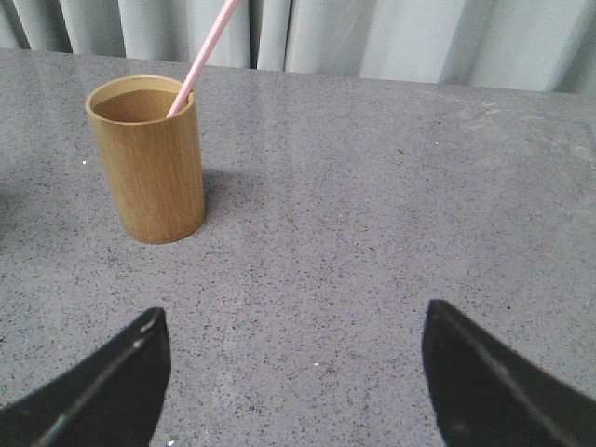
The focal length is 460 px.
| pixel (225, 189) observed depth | 19.1 inches |
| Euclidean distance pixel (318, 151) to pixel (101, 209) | 9.8 inches |
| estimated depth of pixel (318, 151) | 21.5 inches |
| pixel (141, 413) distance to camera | 3.7 inches |
